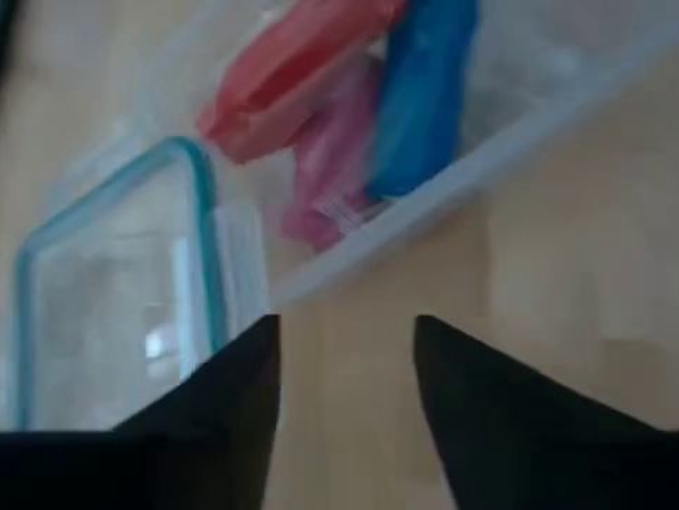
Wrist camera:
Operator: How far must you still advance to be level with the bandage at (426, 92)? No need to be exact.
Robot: Approx. 14cm
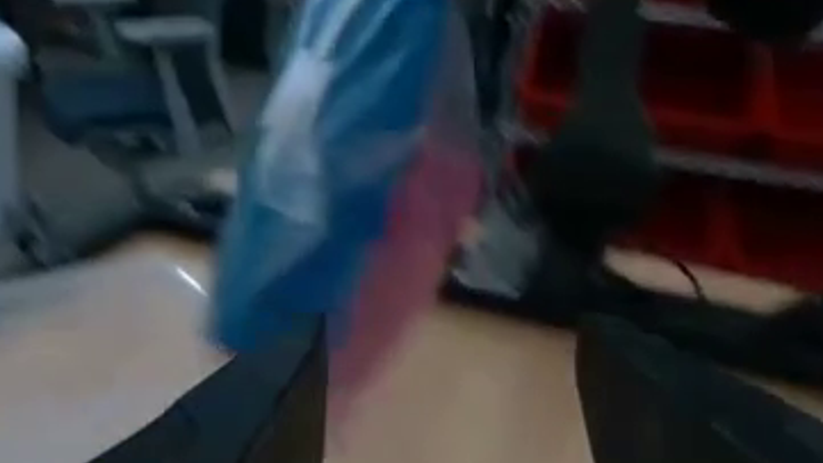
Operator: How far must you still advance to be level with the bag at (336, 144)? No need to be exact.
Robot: Approx. 9cm
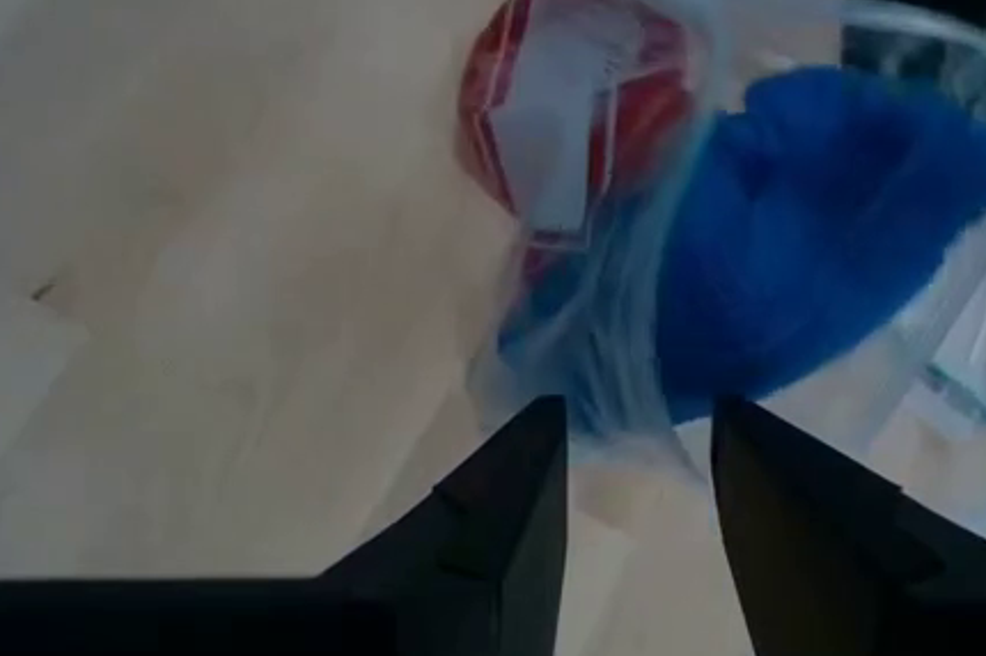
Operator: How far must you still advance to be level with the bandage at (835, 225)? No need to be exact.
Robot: Approx. 1cm
